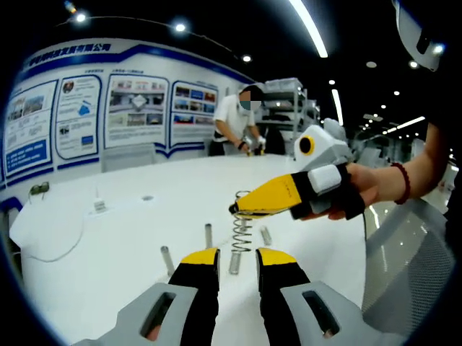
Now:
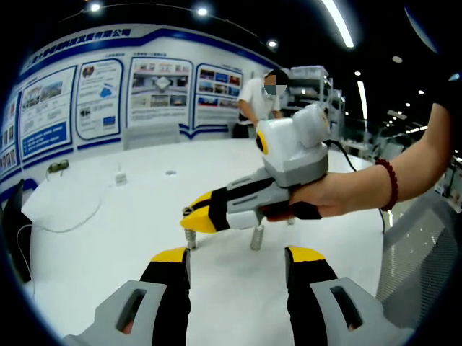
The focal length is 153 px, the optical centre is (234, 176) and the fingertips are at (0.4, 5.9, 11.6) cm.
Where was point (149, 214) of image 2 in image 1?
[129, 243]
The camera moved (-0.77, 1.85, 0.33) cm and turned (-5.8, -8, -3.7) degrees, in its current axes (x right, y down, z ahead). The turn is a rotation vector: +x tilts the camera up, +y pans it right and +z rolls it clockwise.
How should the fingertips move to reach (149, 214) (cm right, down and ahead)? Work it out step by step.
Same point in image 1: (129, 243)
Lens distortion: too large to triangulate
Depth ≈ 26.8 cm
Right of the camera ≈ -17.2 cm
Down from the camera ≈ 7.6 cm
From the fingertips = (right, down, depth) - fingertips = (-17.2, 7.6, 26.8) - (0.4, 5.9, 11.6) = (-17.6, 1.7, 15.2) cm
Between the fingers? no
